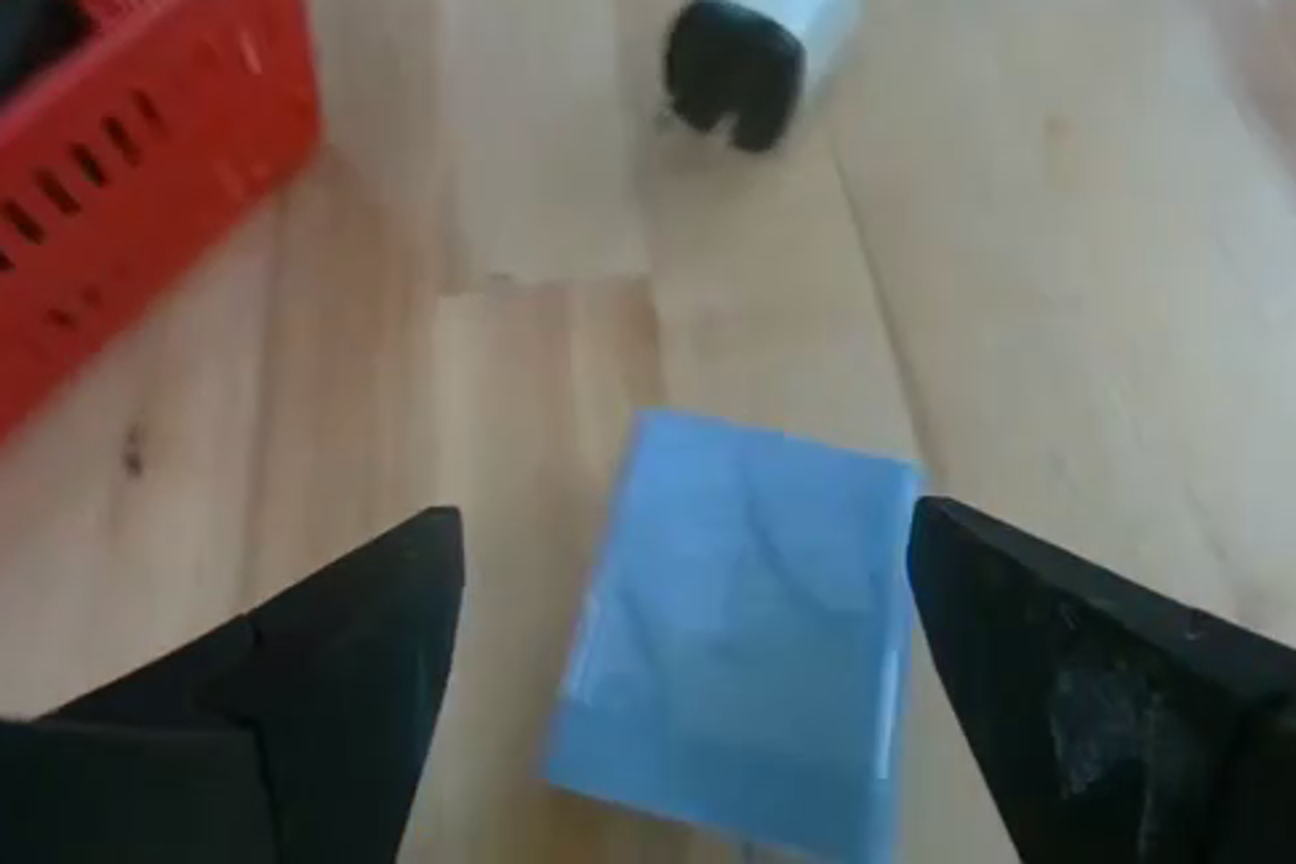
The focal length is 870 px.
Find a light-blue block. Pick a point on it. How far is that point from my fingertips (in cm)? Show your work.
Where the fingertips would meet: pixel (699, 543), depth ≈ 11.0 cm
Light-blue block: pixel (729, 713), depth ≈ 11.0 cm
Forward = object depth − fingertip depth = 11.0 − 11.0 = 0.0 cm
Right of the fingertips ≈ 0.4 cm
Down from the fingertips ≈ 2.2 cm
Total distance = √(forward² + right² + down²) = √(0.0² + 0.4² + 2.2²) = 2.2 cm
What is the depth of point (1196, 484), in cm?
14.9
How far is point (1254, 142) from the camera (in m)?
0.184
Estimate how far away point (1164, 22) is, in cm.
20.2
